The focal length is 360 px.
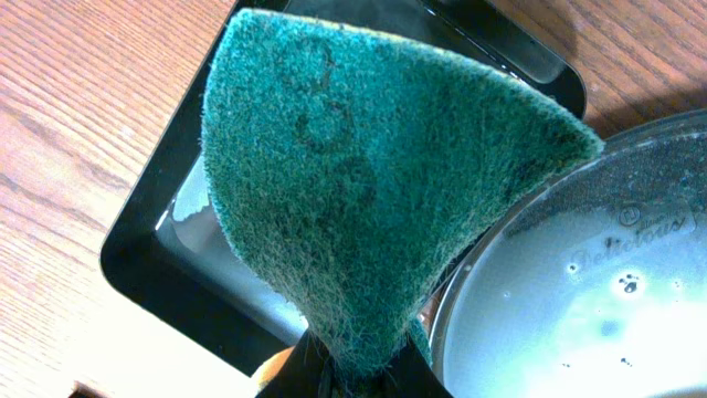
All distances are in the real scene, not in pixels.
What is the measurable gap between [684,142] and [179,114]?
0.301 metres

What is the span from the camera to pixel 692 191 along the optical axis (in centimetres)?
22.2

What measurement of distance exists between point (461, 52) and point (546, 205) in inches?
4.28

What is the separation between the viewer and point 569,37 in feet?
0.712

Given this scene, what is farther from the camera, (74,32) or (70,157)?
(70,157)

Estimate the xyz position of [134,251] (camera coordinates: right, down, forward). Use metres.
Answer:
(-0.159, 0.037, 0.255)

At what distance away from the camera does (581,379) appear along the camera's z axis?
0.258 meters

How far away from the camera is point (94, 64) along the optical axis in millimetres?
242

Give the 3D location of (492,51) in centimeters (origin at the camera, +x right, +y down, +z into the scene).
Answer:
(8.3, -9.1, 21.8)

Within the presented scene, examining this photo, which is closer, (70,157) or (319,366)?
(319,366)

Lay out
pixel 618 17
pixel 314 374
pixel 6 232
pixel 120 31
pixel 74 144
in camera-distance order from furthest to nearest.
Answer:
pixel 6 232 → pixel 74 144 → pixel 120 31 → pixel 618 17 → pixel 314 374

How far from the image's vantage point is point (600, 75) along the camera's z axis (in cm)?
22.1

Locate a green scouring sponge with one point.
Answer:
(365, 189)

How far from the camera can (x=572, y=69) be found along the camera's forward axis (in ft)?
0.601

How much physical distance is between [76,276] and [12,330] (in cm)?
8.3

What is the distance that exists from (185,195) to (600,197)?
0.913 feet

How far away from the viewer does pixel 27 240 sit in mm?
279

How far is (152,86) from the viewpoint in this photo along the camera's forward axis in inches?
9.58
